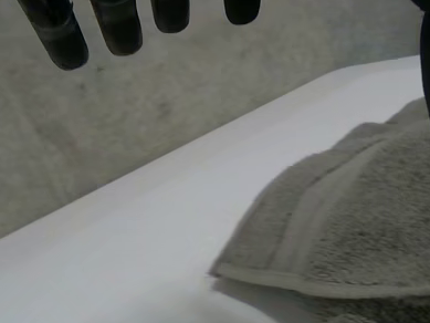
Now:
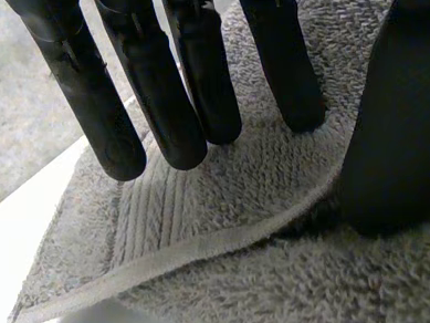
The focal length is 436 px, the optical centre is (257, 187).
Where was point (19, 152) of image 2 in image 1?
[202, 111]
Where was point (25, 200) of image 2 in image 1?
[202, 154]
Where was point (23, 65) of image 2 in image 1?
[225, 41]
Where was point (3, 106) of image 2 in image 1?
[202, 72]
